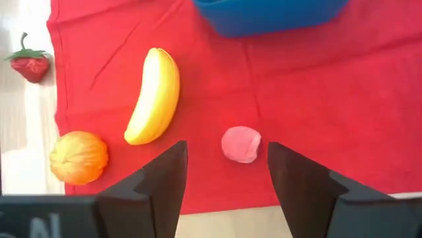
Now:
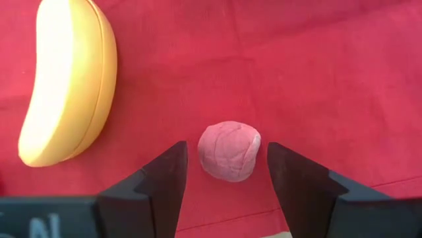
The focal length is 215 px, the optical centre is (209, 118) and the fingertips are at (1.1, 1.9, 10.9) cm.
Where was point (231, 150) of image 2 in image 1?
[240, 143]
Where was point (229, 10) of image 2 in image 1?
[246, 57]
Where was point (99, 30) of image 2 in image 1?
[172, 72]
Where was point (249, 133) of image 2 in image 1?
[252, 133]
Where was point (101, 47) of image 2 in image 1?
[173, 81]
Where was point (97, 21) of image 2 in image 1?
[172, 67]
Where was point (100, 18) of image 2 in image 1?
[173, 65]
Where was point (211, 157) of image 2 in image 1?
[229, 146]
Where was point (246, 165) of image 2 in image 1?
[250, 153]
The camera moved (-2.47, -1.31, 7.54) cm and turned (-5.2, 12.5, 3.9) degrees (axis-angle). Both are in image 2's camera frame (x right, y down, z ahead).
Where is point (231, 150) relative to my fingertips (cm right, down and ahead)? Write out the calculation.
Same point in image 1: (240, 143)
Lens distortion: small
Corrected for the turn = (240, 143) rotated by (5.2, -12.5, -3.9) degrees = (194, 123)
Parallax in x = 194 - 231 = -37 px
Pixels from centre = 194 - 209 = -15 px
Depth = (focal length * move right - pixels from centre * move ahead) / parallax = (215 * (-2.47) - (-15) * 7.54) / (-37) = (-531.05 - (-113.1)) / (-37) = -417.95 / (-37) = 11.3 cm
Right of the camera = (x - centre x) * depth / focal length = (231 - 209) * 11.3 / 215 = 1.2 cm
Down from the camera = (y - centre y) * depth / focal length = (150 - 118) * 11.3 / 215 = 1.7 cm
From the fingertips = (right, down, depth) - fingertips = (1.2, 1.7, 11.3) - (1.1, 1.9, 10.9) = (0.1, -0.2, 0.4) cm
Is that point where the fingertips would close? yes
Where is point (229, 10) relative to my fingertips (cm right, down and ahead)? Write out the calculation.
Same point in image 1: (246, 57)
Lens distortion: small
Corrected for the turn = (246, 57) rotated by (5.2, -12.5, -3.9) degrees = (194, 35)
Parallax in x = 194 - 229 = -35 px
Pixels from centre = 194 - 209 = -15 px
Depth = (focal length * move right - pixels from centre * move ahead) / parallax = (215 * (-2.47) - (-15) * 7.54) / (-35) = (-531.05 - (-113.1)) / (-35) = -417.95 / (-35) = 11.9 cm
Right of the camera = (x - centre x) * depth / focal length = (229 - 209) * 11.9 / 215 = 1.1 cm
Down from the camera = (y - centre y) * depth / focal length = (10 - 118) * 11.9 / 215 = -6.0 cm
From the fingertips = (right, down, depth) - fingertips = (1.1, -6.0, 11.9) - (1.1, 1.9, 10.9) = (0.0, -7.9, 1.0) cm
Is that point where the fingertips would close? no
